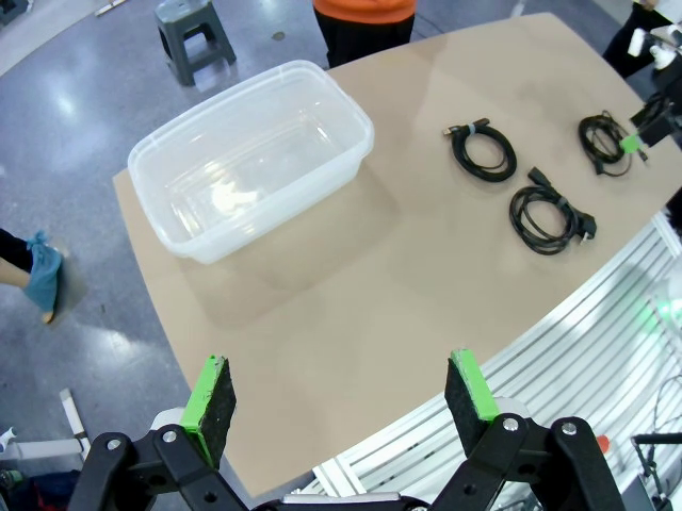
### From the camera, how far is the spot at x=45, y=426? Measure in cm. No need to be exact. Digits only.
126

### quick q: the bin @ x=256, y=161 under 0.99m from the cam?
Yes.

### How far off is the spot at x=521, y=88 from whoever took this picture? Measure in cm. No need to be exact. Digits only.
71

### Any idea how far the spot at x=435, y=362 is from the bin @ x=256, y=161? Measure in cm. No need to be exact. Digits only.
42

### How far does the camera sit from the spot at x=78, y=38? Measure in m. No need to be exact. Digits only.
2.08

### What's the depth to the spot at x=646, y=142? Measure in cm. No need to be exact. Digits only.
41

